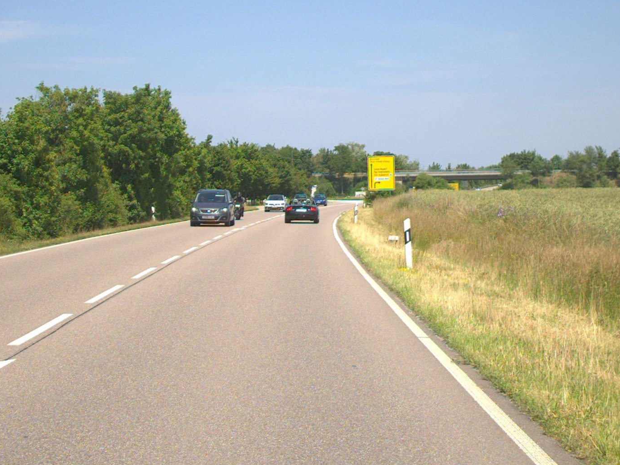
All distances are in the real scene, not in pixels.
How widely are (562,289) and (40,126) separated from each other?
108ft

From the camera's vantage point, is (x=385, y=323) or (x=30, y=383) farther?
(x=385, y=323)

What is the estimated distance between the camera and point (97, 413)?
34.4ft

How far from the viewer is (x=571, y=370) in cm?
1284

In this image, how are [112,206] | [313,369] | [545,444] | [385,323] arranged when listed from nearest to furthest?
[545,444]
[313,369]
[385,323]
[112,206]

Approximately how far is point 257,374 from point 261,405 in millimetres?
1766

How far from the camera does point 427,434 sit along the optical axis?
9.77 m

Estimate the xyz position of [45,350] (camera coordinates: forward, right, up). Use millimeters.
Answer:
(14559, -2493, -1099)

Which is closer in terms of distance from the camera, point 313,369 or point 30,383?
point 30,383

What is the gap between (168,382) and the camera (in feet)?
40.4

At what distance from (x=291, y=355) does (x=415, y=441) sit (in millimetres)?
5001

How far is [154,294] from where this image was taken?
22.4 meters

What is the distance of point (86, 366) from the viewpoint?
44.0 ft

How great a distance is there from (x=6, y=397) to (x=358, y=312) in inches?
352

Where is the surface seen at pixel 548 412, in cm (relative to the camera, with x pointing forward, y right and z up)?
(1067, 164, -123)

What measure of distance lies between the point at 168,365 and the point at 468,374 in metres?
2.60

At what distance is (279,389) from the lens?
39.1 ft

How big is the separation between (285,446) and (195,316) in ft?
31.5

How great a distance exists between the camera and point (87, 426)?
997 centimetres

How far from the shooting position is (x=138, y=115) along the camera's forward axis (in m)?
78.2

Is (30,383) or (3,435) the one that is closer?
(3,435)

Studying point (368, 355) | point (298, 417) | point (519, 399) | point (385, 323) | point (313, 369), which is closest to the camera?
point (298, 417)

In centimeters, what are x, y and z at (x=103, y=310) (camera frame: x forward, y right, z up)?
(1928, -258, -97)
